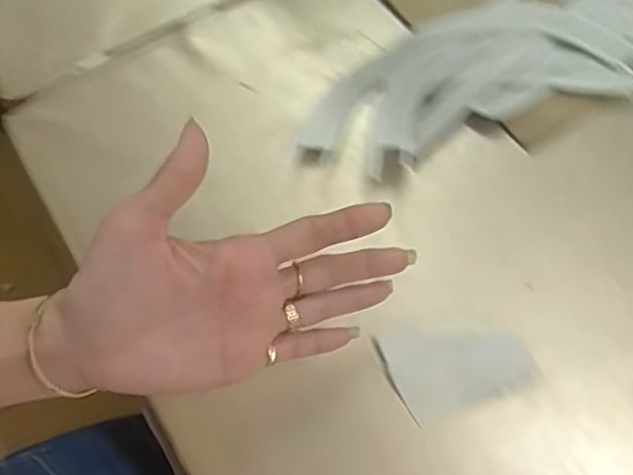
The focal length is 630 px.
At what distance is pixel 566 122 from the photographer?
0.431 metres

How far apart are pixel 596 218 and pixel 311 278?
0.211m

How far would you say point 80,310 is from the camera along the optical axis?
0.273 m

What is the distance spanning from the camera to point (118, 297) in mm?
272

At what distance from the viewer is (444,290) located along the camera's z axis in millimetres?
398

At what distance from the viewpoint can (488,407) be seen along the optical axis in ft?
1.218

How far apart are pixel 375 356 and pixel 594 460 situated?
5.42 inches

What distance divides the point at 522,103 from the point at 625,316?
0.519 ft

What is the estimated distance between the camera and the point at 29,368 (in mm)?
291

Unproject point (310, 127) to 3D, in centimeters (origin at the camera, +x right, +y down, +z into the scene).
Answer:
(-0.4, -7.5, 43.3)

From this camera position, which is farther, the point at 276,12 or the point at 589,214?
the point at 276,12

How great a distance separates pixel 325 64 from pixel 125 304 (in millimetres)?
257

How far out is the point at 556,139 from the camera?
0.428 meters

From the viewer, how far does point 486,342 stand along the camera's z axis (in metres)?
0.382

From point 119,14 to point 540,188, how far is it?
0.338m

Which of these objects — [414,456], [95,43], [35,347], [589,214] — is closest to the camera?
[35,347]

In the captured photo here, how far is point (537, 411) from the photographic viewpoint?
366 mm

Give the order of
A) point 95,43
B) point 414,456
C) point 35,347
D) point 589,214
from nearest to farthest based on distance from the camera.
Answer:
point 35,347
point 414,456
point 589,214
point 95,43

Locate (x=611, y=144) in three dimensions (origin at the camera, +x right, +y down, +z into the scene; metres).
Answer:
(0.201, -0.063, 0.425)

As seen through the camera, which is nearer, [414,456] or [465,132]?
[414,456]

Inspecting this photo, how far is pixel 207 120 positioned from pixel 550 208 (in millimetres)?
240

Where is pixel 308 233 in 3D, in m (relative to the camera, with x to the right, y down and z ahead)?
(-0.004, -0.002, 0.306)

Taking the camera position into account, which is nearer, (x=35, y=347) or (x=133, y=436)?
(x=35, y=347)
